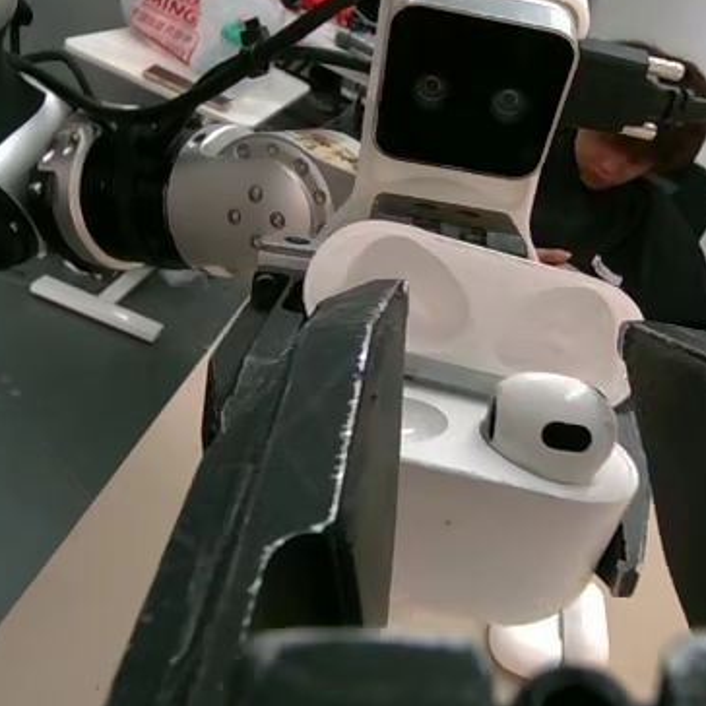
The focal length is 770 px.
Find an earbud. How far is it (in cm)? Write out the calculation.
Pixel: (551, 423)
Edge pixels: (492, 403), (612, 447)
Span in pixels = sqrt((612 - 492)^2 + (447 - 403)^2) = 128 px
Physical span: about 1.8 cm
Distance = focal length * physical span / span in pixels = 770 * 1.8 / 128 = 10.8 cm
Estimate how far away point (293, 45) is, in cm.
24.3
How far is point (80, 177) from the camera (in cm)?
28.5
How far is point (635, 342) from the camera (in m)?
0.099
